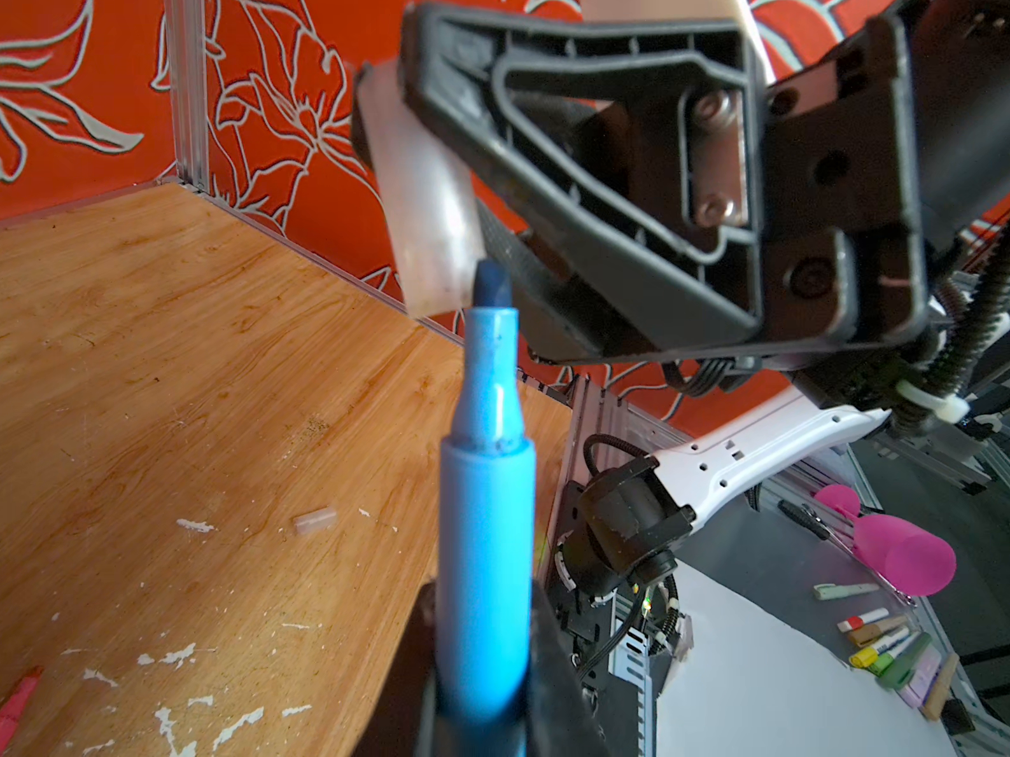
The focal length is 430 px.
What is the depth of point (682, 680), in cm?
41.2
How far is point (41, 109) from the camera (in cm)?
51.3
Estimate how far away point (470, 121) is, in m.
0.063
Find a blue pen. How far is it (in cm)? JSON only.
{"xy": [483, 618], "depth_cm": 6.7}
